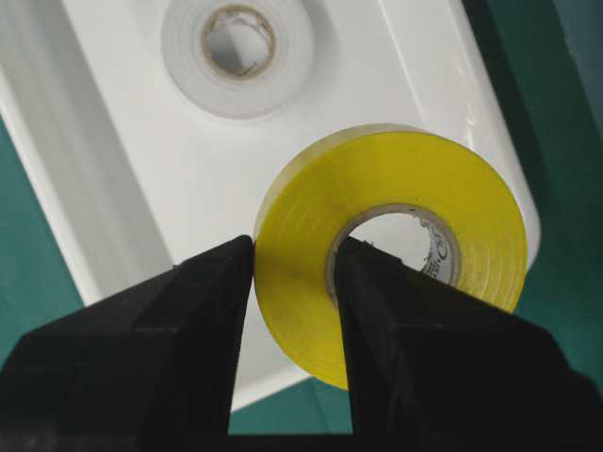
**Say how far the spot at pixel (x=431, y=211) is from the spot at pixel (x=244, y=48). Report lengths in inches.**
7.9

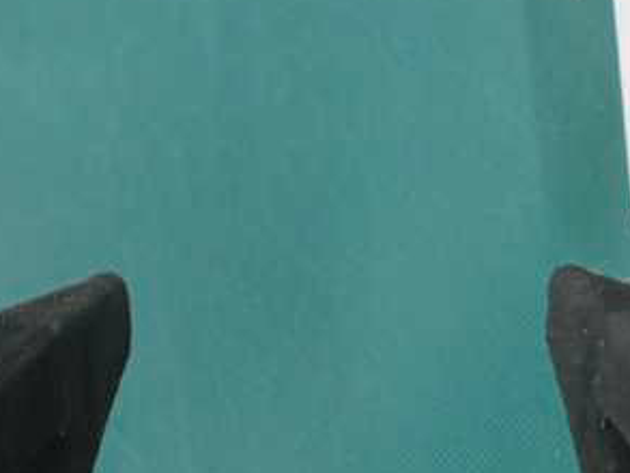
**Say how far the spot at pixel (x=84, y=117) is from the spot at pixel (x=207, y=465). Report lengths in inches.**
3.4

